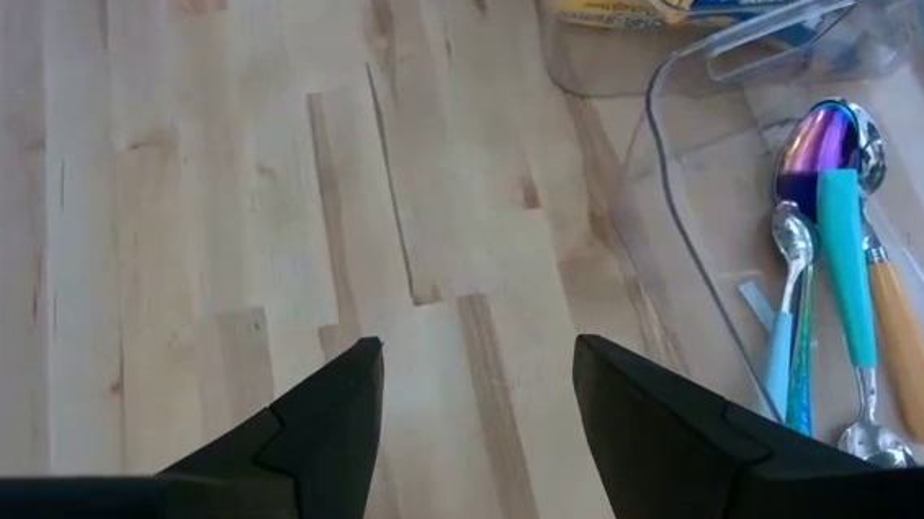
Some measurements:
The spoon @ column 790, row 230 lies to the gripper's right.
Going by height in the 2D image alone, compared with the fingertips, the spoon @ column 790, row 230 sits higher.
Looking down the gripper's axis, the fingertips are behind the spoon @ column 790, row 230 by 19 centimetres.
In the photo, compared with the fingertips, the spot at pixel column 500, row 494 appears lower.
